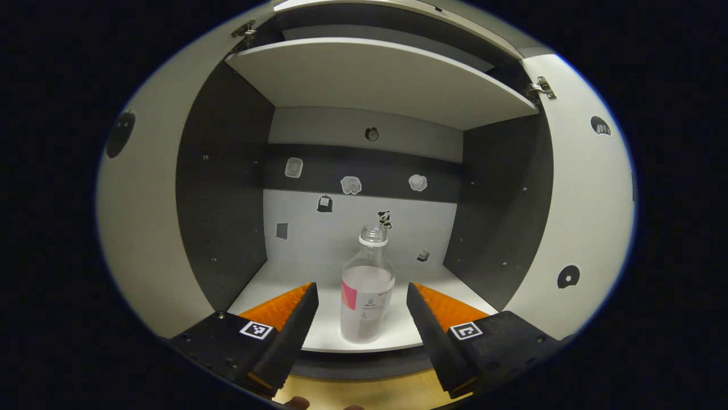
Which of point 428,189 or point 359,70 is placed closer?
point 359,70

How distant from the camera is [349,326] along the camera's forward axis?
0.614 feet

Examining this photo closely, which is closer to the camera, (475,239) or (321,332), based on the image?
(321,332)

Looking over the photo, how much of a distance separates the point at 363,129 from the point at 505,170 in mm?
313

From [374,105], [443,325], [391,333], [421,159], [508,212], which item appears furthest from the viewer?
[421,159]

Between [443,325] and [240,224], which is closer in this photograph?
[443,325]

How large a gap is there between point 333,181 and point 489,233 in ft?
1.172

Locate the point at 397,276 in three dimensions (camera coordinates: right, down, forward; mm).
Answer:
(81, 188, 406)

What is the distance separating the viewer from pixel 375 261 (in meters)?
0.180

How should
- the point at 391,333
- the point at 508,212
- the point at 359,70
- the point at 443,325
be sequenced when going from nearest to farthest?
the point at 443,325 → the point at 359,70 → the point at 391,333 → the point at 508,212

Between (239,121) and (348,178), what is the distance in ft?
0.857

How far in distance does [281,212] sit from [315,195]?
0.095 metres

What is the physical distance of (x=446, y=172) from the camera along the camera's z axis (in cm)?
40.3

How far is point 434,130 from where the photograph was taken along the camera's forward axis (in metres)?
0.380

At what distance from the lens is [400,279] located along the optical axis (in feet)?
1.289

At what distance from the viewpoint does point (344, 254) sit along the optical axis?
0.432 meters

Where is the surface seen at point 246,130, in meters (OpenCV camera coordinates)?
(-0.205, -0.153, 0.243)

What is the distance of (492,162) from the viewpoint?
29.8 centimetres

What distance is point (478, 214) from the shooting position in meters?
0.345

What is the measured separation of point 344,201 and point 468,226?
29.8 cm

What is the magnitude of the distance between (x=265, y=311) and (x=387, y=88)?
1.187 feet

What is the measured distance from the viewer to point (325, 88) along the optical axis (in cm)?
25.8

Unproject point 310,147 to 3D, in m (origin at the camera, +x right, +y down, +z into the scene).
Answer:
(-0.118, -0.152, 0.368)
